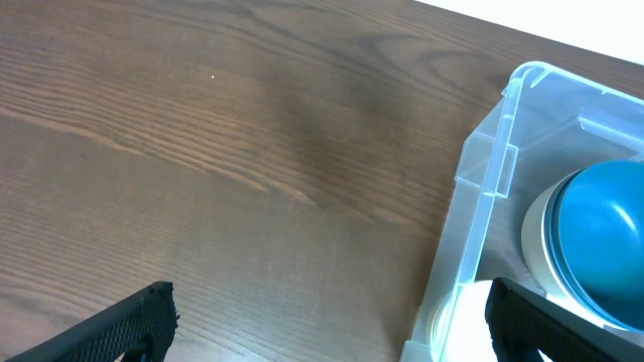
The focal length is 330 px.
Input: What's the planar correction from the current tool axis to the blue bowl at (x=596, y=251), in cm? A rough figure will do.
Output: right by 31 / down by 16
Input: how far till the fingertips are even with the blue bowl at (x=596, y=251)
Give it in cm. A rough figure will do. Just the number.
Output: 23
